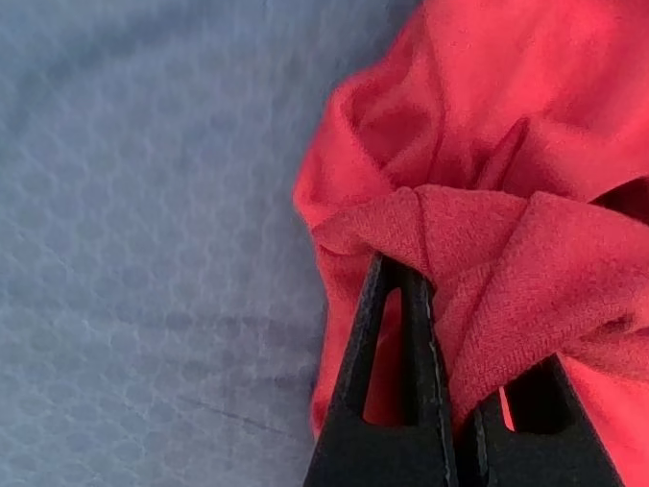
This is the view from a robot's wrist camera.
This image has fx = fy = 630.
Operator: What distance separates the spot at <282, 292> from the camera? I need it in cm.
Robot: 17.3cm
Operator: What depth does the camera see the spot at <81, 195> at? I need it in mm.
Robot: 163mm
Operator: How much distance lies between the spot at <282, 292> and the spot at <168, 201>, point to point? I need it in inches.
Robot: 1.5in
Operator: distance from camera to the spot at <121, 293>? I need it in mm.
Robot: 170mm
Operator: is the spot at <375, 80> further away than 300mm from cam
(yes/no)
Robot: No
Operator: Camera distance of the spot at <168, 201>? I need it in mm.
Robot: 165mm
